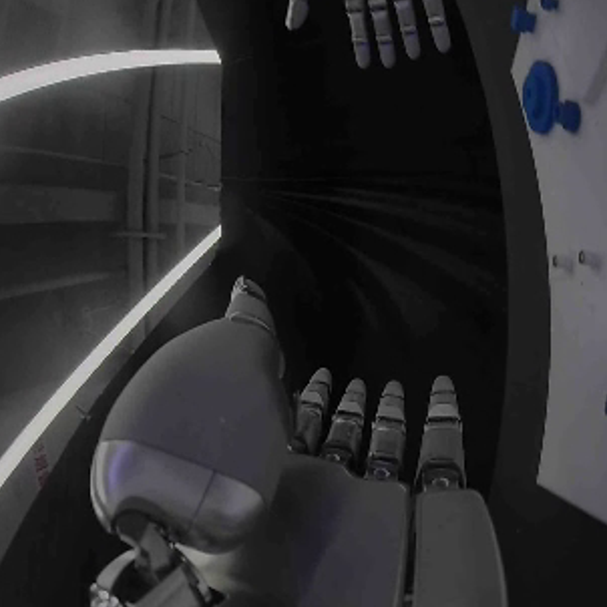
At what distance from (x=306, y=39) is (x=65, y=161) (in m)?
1.702

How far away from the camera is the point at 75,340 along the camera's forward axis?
1.623 metres

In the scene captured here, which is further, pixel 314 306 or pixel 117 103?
pixel 117 103

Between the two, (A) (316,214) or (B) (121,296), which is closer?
(A) (316,214)

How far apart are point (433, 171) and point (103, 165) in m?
2.217

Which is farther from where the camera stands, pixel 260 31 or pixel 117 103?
pixel 117 103

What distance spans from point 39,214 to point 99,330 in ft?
2.875

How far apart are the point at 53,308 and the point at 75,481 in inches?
55.94

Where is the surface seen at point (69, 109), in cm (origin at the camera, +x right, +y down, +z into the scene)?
(-163.0, -111.8, 130.6)

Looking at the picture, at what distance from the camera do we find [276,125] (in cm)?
129.9

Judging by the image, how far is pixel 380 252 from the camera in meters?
1.061

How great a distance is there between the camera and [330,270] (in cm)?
112.4

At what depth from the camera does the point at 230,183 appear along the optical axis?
143.4 centimetres

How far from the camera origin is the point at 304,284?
1.154 meters

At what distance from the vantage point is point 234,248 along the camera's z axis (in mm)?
1361

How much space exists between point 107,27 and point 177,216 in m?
1.598

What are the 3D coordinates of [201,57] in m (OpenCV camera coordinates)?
(-0.670, -1.386, 1.541)

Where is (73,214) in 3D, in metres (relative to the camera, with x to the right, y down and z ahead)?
(-1.608, -0.506, 1.467)

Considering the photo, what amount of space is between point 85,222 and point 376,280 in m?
1.986

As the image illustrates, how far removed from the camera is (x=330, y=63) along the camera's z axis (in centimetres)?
111.6

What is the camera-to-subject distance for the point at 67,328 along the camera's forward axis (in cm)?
155.0
